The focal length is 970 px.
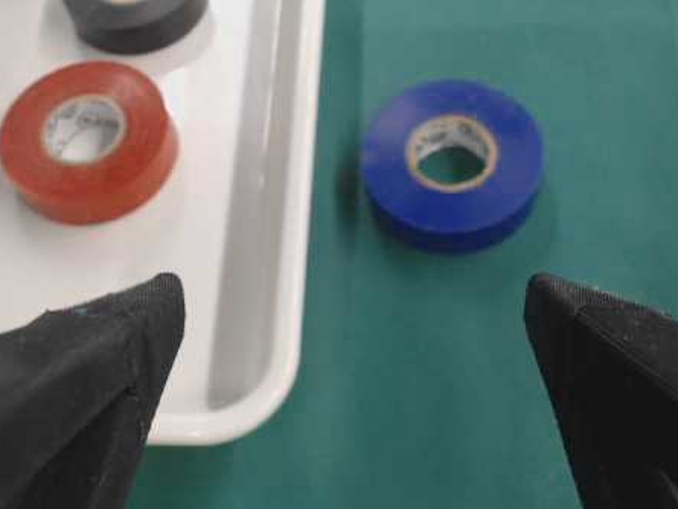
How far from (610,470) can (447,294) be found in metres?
0.258

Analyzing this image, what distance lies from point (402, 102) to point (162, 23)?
0.403ft

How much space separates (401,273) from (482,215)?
1.60 inches

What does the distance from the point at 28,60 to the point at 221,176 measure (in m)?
0.123

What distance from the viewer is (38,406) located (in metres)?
0.109

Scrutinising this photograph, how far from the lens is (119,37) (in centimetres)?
45.3

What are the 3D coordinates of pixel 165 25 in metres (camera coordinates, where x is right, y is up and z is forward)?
(-0.081, 0.107, 0.453)

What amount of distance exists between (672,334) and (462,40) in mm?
344

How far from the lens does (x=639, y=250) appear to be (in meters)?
0.391

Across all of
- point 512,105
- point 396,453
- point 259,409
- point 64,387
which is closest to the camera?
point 64,387

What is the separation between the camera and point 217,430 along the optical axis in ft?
1.077

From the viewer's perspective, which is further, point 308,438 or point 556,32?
point 556,32

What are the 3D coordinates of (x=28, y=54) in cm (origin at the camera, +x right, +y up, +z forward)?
(-15.1, 9.7, 47.1)

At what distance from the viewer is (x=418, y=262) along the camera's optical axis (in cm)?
39.8

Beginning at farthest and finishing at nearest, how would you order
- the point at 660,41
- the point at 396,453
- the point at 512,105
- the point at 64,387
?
1. the point at 660,41
2. the point at 512,105
3. the point at 396,453
4. the point at 64,387

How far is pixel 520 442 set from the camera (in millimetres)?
359

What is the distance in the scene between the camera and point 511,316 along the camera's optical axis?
1.257 ft

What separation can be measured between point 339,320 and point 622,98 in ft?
0.531

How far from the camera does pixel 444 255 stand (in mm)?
398

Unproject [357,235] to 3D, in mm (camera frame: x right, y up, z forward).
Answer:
(8, 8, 407)

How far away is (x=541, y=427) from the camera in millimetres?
360

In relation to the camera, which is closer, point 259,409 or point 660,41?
point 259,409

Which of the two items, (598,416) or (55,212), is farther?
(55,212)
